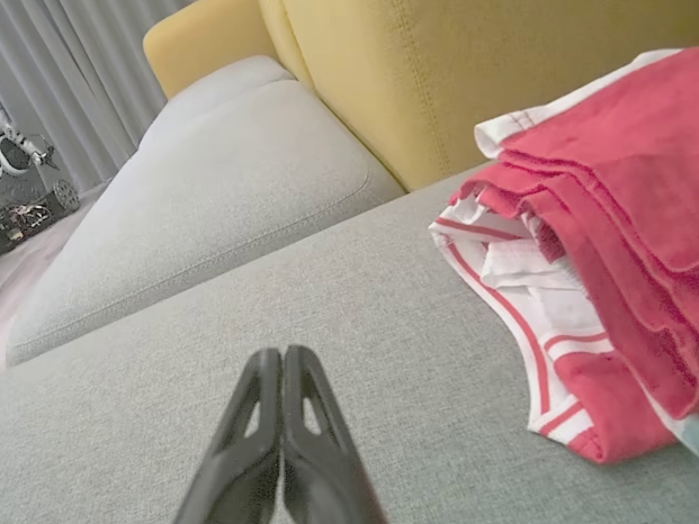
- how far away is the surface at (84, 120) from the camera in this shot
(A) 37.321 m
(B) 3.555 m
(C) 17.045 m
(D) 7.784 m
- (B) 3.555 m
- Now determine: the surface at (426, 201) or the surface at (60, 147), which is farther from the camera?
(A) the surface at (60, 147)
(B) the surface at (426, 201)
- (A) the surface at (60, 147)
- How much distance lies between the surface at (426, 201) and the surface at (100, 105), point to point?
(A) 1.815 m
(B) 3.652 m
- (B) 3.652 m
